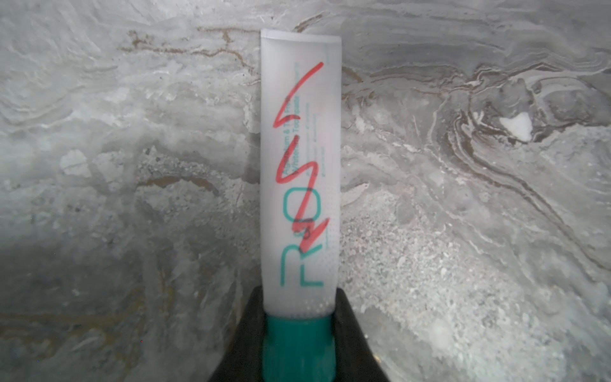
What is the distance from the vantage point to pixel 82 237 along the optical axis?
0.099 metres

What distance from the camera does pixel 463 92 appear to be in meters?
0.134

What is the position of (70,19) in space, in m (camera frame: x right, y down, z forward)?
(-0.135, -0.090, 0.124)

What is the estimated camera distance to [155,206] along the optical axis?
10.4cm

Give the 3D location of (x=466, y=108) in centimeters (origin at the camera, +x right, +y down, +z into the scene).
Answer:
(10.1, -4.4, 13.1)

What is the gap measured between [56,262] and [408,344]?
164 millimetres

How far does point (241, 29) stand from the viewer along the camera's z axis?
0.432ft

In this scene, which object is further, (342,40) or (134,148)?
(342,40)

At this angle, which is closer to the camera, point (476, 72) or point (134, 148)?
point (134, 148)

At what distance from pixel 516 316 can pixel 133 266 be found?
186mm

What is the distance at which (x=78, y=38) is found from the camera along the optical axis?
121mm

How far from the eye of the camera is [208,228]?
104 millimetres

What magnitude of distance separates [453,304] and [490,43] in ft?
0.522

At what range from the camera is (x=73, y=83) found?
11.5cm

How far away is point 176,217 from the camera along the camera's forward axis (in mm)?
104

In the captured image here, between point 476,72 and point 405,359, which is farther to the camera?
point 476,72

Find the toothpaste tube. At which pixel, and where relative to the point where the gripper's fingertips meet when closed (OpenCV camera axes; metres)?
(301, 158), offset (-0.001, -0.062, 0.003)

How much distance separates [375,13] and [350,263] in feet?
0.493
